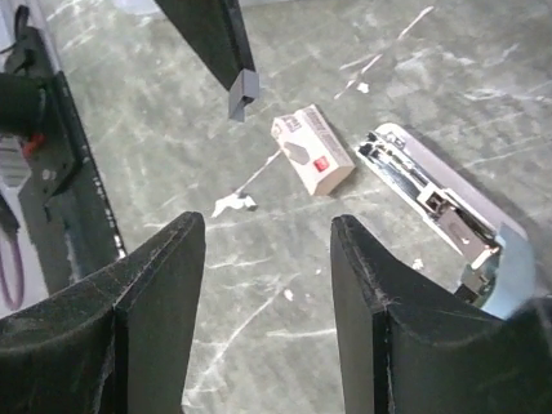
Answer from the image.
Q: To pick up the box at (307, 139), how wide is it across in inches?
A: 1.3 inches
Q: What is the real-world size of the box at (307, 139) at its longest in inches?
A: 2.1 inches
